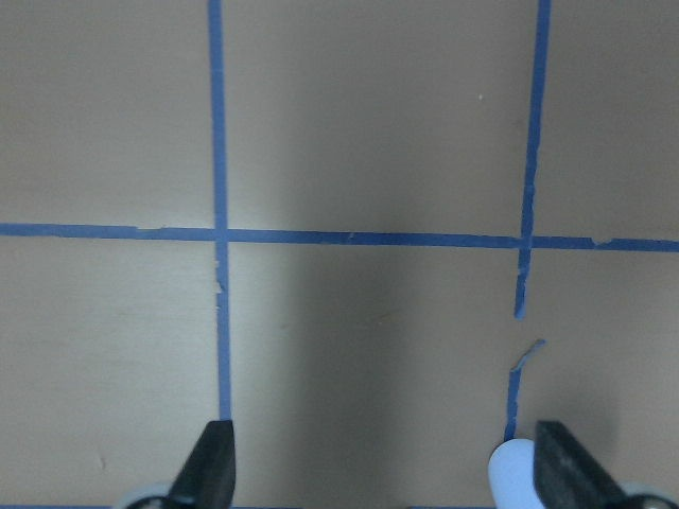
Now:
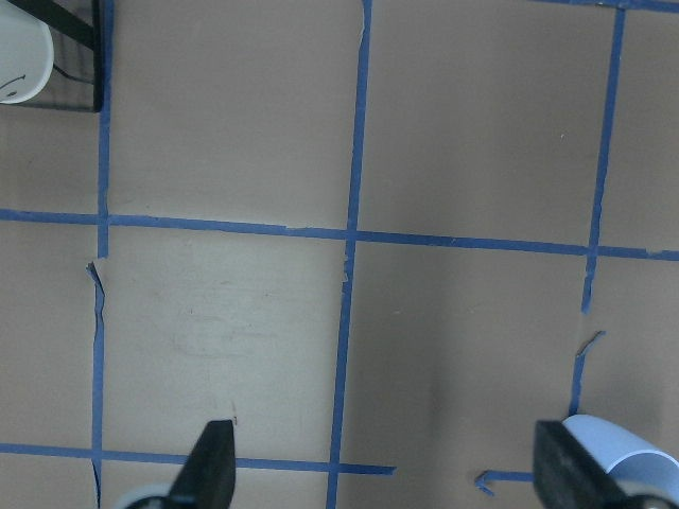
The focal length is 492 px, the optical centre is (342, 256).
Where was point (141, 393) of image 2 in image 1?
out of view
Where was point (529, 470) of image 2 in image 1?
[461, 502]
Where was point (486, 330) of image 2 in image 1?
[398, 344]
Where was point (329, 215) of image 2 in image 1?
[190, 211]
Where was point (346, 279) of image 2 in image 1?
[220, 290]
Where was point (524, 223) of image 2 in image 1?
[439, 211]
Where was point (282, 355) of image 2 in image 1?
[148, 386]
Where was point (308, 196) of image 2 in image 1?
[162, 188]
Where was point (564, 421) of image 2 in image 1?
[500, 446]
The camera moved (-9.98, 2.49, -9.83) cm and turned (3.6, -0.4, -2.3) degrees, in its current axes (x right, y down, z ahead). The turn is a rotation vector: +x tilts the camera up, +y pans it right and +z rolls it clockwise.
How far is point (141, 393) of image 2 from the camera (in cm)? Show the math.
Same point in image 1: out of view, so can't triangulate
Depth by eye: about 49.4 cm
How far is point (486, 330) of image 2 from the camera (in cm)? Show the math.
Same point in image 1: (398, 344)
Lens distortion: small
With the camera's turn undone = (398, 344) rotated by (-3.6, 0.4, 2.3) degrees = (398, 379)
Shift in x = 398 - 486 = -88 px
Pixels from centre = 398 - 342 = 56 px
Depth = (focal length * move right - pixels from centre * move ahead) / shift = (492 * (-9.98) - 56 * (-9.83)) / (-88) = (-4910.16 - (-550.48)) / (-88) = -4359.68 / (-88) = 49.5 cm
